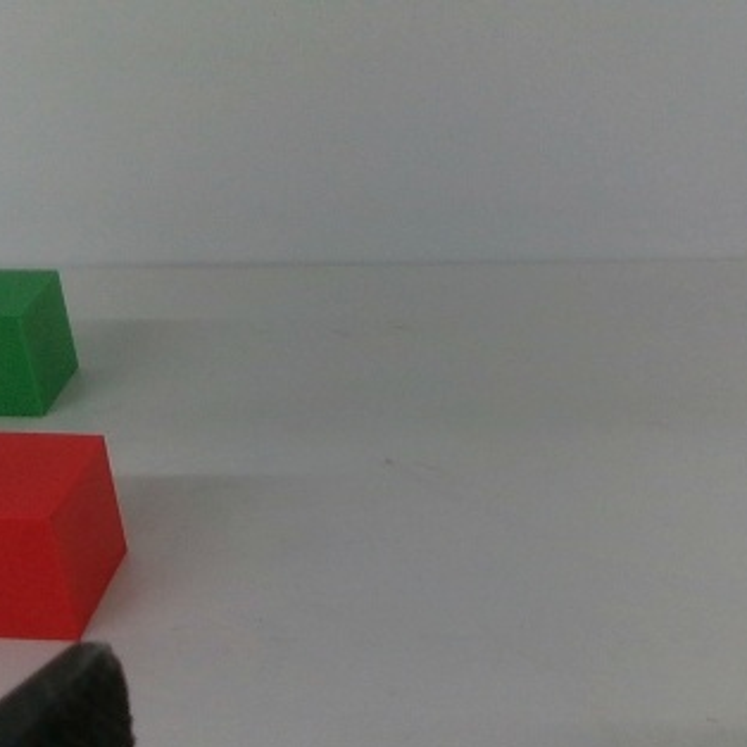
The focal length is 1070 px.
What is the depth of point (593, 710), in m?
0.337
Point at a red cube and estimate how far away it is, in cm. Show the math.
Pixel: (8, 515)
Edges: (6, 635), (12, 433)
Apparent size = √((12 − 6)² + (635 − 433)²) = 202 px
Real size ≈ 7.0 cm
Distance from the camera = focal length × real size / apparent size = 1070 × 7.0 / 202 = 37.1 cm
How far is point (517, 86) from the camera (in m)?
0.590
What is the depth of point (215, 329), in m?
0.567
